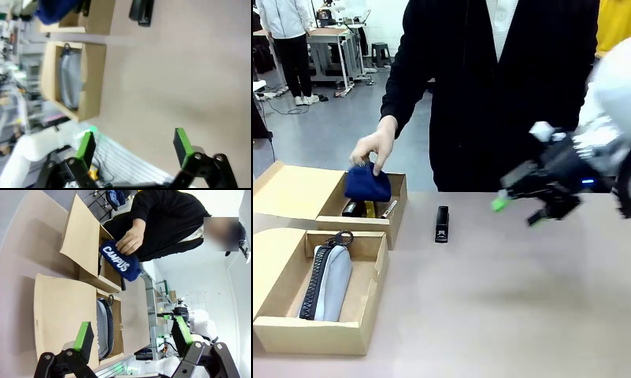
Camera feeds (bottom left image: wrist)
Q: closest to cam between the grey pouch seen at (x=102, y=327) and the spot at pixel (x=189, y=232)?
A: The grey pouch seen at (x=102, y=327)
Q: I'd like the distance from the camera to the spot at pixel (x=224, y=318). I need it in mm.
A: 2527mm
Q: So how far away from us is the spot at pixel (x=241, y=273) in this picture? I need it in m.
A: 2.324m
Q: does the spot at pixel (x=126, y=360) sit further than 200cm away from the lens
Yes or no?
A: No
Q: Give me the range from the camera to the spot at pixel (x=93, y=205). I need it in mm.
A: 2062mm
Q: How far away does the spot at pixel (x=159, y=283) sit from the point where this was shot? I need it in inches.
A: 90.8in
